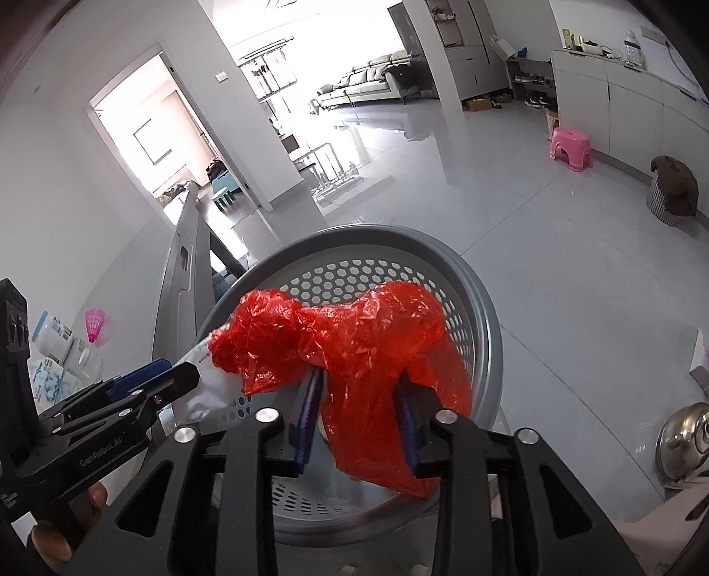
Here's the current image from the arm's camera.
(1) Please report the distance between the lens and the point at (365, 257).
Solution: About 26.7 centimeters.
(2) Distance between the point at (298, 155) and the point at (547, 258) please
Solution: About 293.5 centimeters.
(3) Compared with the point at (418, 360), is the point at (547, 258) farther from the camera? True or false?
Solution: True.
